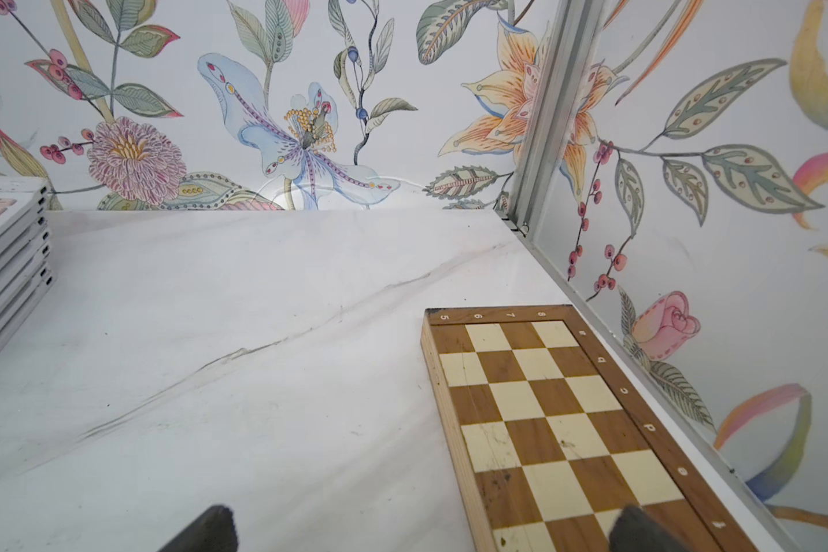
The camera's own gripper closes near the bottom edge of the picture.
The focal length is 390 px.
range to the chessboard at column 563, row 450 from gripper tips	137 mm
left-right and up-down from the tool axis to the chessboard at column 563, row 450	74 mm to the right; 67 mm down
